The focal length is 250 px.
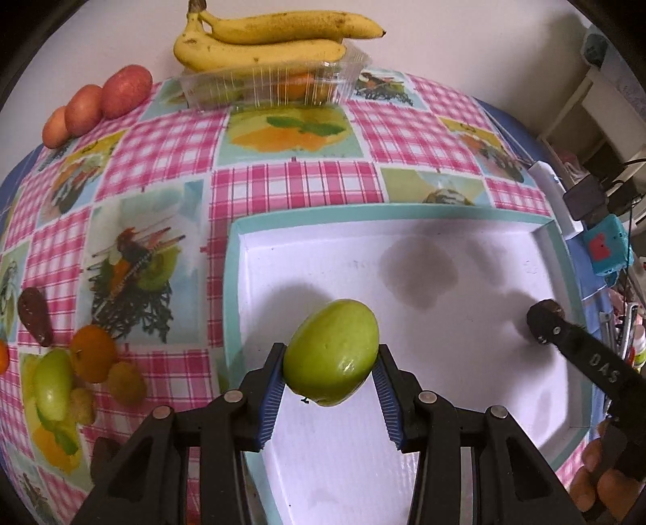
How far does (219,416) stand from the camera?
0.062 metres

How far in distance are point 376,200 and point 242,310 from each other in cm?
11.6

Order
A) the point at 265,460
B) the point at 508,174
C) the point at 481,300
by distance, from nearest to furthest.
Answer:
the point at 265,460, the point at 481,300, the point at 508,174

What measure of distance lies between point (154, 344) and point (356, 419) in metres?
0.127

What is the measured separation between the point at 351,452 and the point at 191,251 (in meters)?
0.155

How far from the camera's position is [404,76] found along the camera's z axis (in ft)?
0.864

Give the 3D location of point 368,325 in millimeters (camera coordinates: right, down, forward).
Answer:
(18, 17, 102)

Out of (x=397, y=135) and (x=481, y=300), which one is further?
(x=397, y=135)

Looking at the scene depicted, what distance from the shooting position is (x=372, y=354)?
0.321 feet

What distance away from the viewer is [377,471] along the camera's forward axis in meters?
0.113

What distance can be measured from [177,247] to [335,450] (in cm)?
15.7

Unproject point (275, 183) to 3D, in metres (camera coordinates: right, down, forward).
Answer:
(-0.036, -0.070, 0.159)

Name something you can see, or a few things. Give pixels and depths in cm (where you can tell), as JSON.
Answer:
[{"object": "green mango", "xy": [331, 357], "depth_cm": 9.0}, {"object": "clear plastic box", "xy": [274, 82]}, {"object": "white tray", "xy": [403, 213], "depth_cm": 14.4}]

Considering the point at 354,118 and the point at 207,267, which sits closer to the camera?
the point at 207,267

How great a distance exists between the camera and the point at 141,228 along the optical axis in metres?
0.139

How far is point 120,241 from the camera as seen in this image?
134mm

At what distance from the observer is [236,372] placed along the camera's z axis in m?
0.104

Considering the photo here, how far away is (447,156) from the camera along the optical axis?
0.197 m
